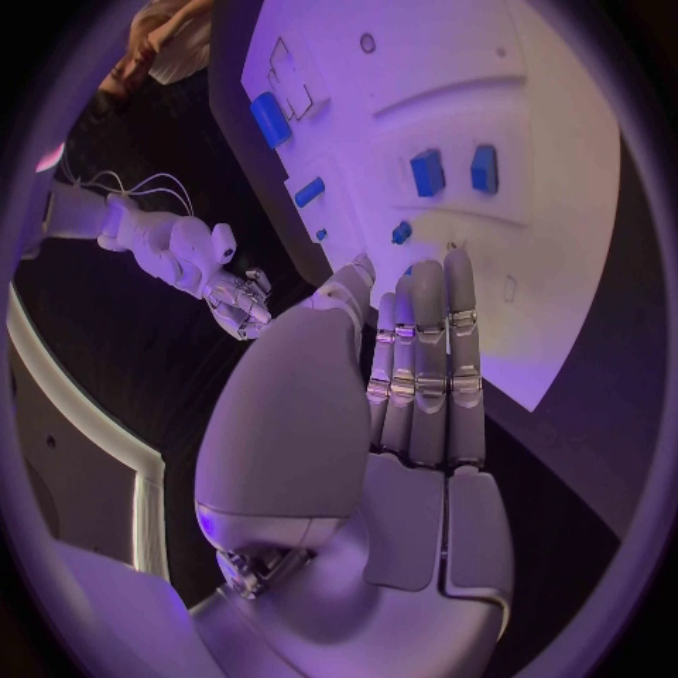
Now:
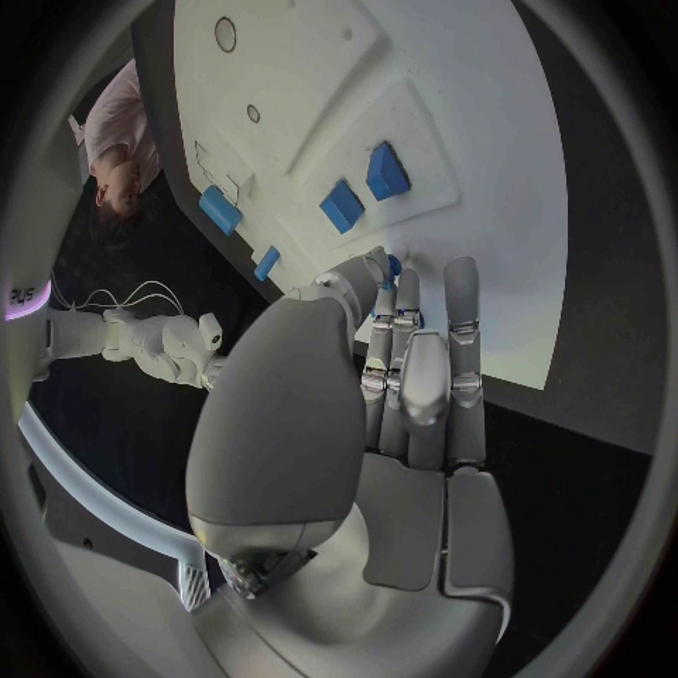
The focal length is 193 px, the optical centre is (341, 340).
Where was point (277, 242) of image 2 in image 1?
[326, 176]
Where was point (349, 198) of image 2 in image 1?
[437, 169]
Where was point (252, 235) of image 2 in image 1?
[295, 159]
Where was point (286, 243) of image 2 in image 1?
[335, 181]
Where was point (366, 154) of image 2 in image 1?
[470, 144]
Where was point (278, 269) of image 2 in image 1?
[317, 204]
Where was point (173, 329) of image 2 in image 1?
[184, 230]
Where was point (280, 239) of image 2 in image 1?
[330, 175]
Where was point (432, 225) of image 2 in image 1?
[497, 231]
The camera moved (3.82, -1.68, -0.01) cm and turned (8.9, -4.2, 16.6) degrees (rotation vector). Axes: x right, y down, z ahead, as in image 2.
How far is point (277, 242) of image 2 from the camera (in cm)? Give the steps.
Same point in image 1: (326, 176)
Lens distortion: too large to triangulate
Depth by eye ≈ 22.8 cm
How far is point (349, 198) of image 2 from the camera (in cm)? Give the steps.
Same point in image 1: (437, 169)
Lens distortion: too large to triangulate
Depth by eye ≈ 10.4 cm
